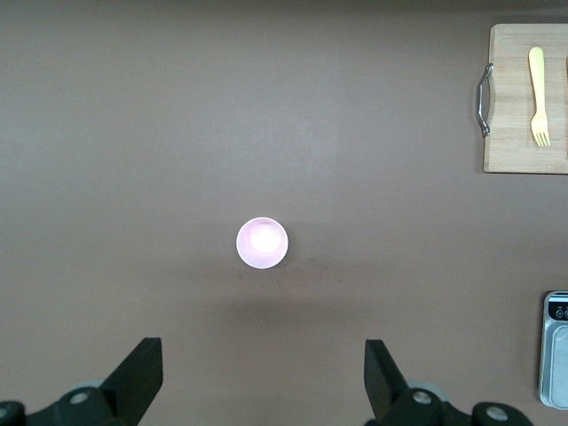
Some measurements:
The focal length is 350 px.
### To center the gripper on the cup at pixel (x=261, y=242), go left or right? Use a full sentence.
In the photo, the cup at pixel (x=261, y=242) is found to the left of the gripper.

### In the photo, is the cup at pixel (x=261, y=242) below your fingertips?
No.

